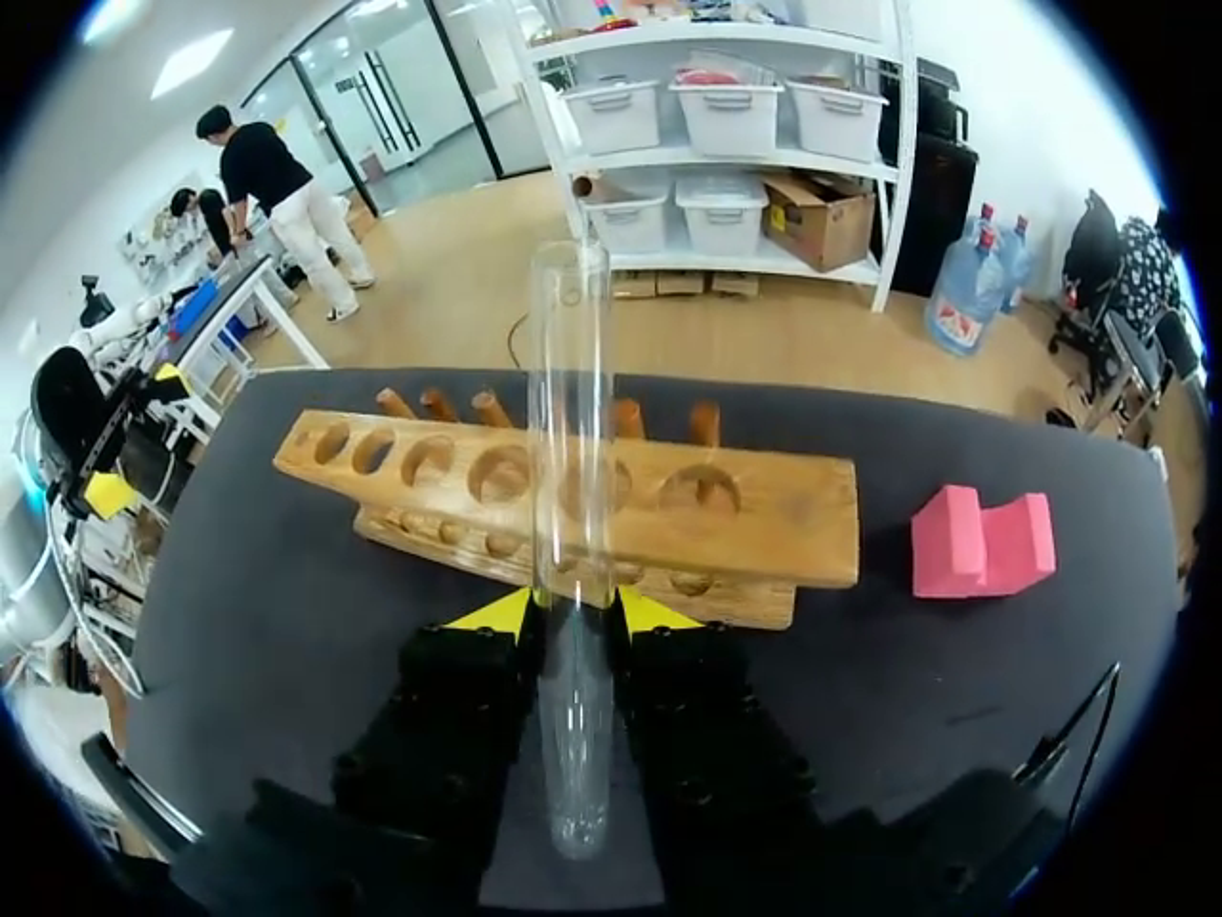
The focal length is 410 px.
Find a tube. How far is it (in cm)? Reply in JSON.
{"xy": [566, 679], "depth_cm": 9.7}
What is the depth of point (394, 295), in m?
2.127
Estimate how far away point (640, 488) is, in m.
0.109
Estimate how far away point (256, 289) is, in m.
1.049
